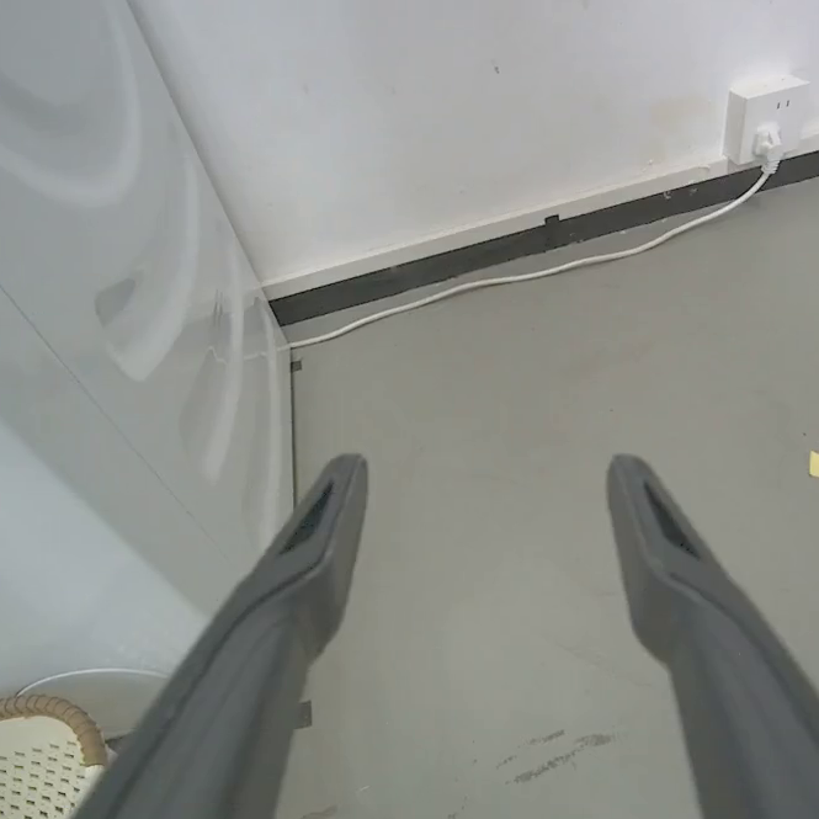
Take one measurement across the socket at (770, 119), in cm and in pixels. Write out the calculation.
True span ≈ 10.2 cm
Endpoints: (727, 116), (802, 122)
Span in pixels = sqrt((802 - 727)^2 + (122 - 116)^2) = 75 px
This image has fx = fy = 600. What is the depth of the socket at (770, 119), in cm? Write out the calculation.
Depth = focal length * true span / span in pixels = 600 * 10.2 / 75 = 81.6 cm
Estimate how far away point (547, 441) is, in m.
0.63
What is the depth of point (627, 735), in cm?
43.0
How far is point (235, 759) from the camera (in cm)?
5.9
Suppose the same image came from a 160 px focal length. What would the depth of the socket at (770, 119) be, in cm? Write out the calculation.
Depth = focal length * true span / span in pixels = 160 * 10.2 / 75 = 21.8 cm
